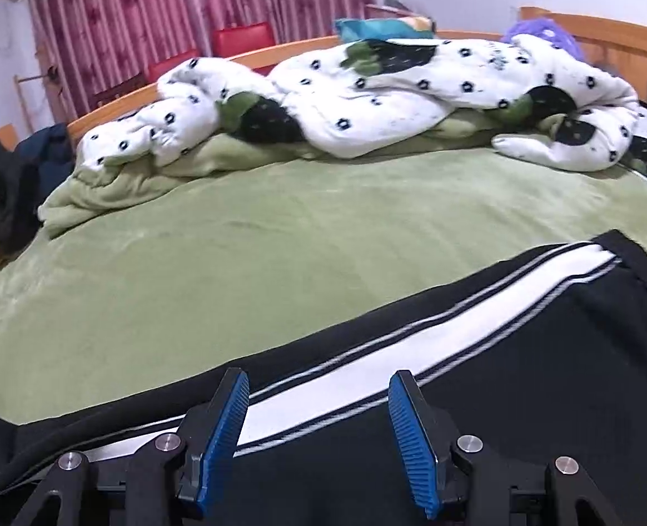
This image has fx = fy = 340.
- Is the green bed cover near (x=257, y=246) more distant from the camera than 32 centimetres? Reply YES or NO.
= YES
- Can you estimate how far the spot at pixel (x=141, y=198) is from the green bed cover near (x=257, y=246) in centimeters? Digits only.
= 43.6
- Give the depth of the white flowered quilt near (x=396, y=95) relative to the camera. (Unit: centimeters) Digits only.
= 61.5
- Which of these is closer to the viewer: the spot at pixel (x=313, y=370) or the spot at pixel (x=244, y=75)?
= spot at pixel (x=313, y=370)
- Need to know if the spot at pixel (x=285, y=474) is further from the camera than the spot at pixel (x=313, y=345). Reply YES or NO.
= NO
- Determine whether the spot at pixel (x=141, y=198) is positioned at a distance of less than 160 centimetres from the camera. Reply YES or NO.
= YES
